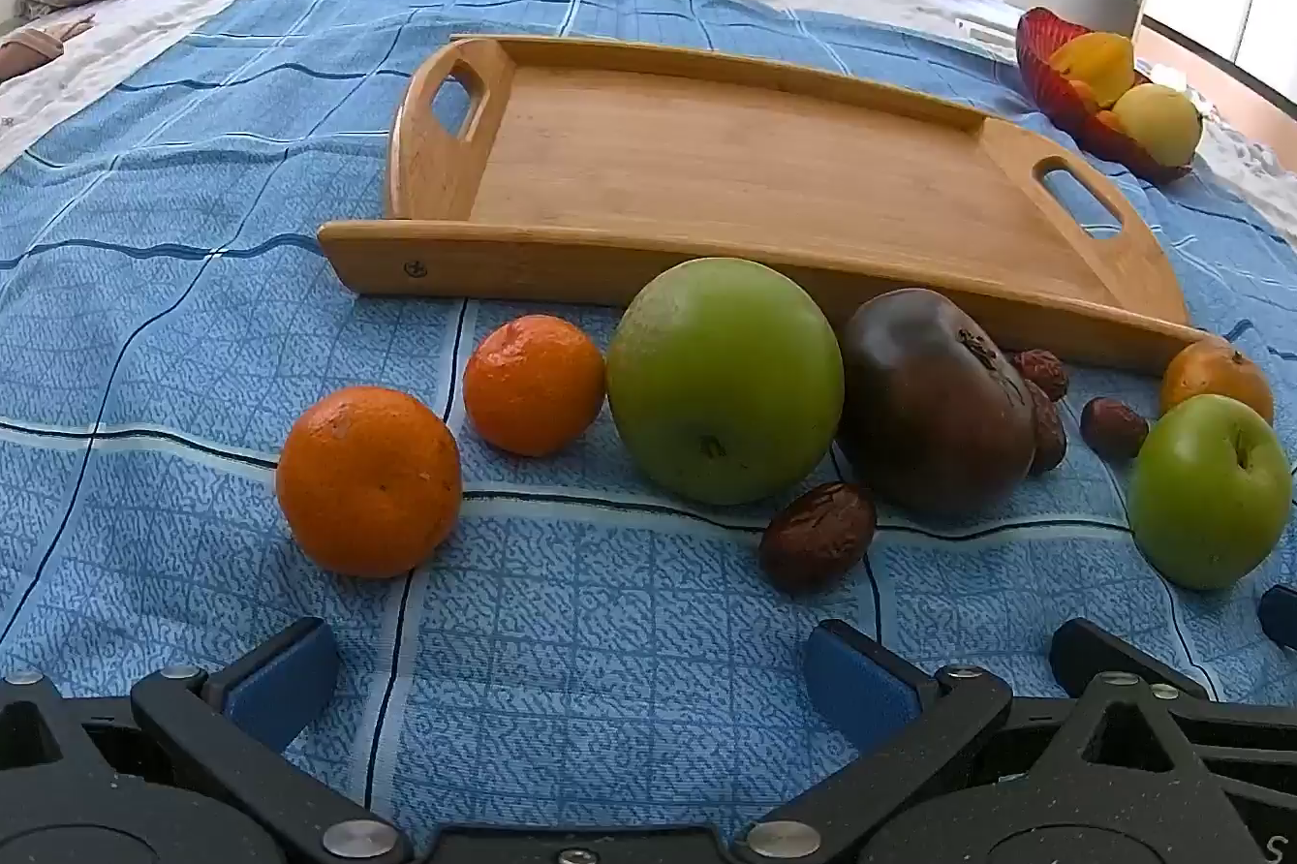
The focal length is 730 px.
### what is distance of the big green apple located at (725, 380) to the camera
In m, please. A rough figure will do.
0.16 m

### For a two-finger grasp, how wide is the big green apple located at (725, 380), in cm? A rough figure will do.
6 cm

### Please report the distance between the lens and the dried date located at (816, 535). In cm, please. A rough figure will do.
16 cm

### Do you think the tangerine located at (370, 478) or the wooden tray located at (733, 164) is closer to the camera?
the tangerine

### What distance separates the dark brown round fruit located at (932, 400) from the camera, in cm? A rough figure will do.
16 cm

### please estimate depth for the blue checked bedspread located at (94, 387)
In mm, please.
192 mm

